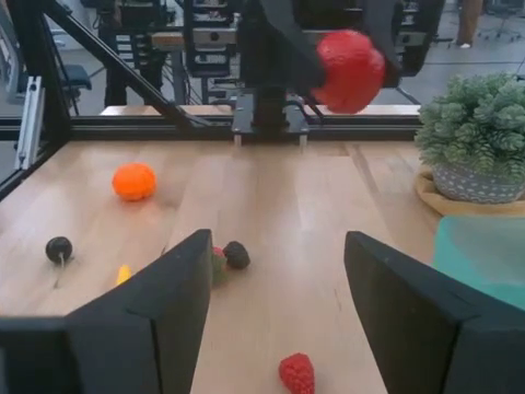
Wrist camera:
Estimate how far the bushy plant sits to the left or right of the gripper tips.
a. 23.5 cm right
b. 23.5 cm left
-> a
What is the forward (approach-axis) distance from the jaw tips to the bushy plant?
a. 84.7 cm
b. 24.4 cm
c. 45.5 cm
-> b
